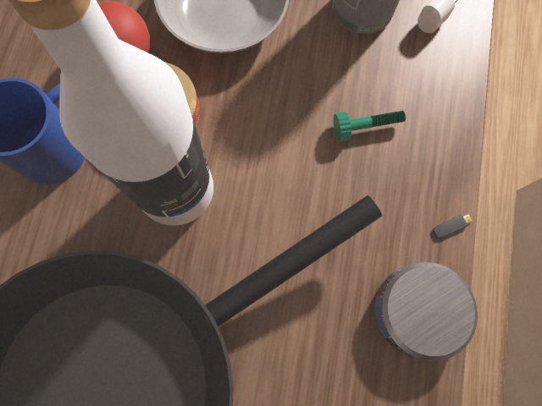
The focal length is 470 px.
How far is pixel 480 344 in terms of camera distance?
1024 mm

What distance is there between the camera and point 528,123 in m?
1.155

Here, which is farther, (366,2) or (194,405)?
(366,2)

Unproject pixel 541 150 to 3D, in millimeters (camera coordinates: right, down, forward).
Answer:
(663, -130, 1139)

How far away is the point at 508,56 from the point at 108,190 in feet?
3.710

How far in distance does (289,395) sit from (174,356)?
0.110m

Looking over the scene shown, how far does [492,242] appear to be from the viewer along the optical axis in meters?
1.080

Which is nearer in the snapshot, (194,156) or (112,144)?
(112,144)

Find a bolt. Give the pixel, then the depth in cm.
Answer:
(362, 123), 46.5 cm

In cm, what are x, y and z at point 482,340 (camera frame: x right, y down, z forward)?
(46.6, 30.4, 102.6)

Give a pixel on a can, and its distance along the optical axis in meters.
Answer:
(426,311), 0.407 meters

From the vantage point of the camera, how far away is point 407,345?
0.399 m

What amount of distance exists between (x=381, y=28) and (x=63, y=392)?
1.569ft

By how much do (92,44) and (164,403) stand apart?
32.4cm

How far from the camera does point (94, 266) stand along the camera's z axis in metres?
0.413

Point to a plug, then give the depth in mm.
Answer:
(451, 226), 456 mm

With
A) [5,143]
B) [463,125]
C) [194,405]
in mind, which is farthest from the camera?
[463,125]

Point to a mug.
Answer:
(25, 124)

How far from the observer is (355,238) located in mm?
456

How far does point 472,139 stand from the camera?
0.485m

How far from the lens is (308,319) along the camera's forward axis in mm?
436
